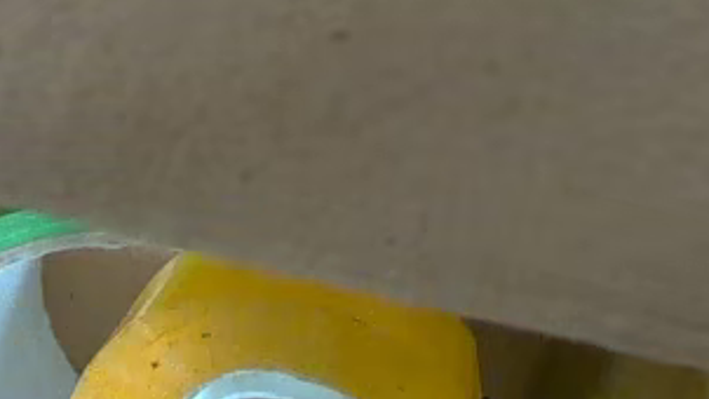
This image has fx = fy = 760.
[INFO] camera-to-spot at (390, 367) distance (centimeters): 9
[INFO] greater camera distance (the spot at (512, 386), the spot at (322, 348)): spot at (512, 386)
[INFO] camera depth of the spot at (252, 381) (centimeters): 9
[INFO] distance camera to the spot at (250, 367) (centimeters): 9
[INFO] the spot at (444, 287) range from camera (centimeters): 5
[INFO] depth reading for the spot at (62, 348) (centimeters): 16
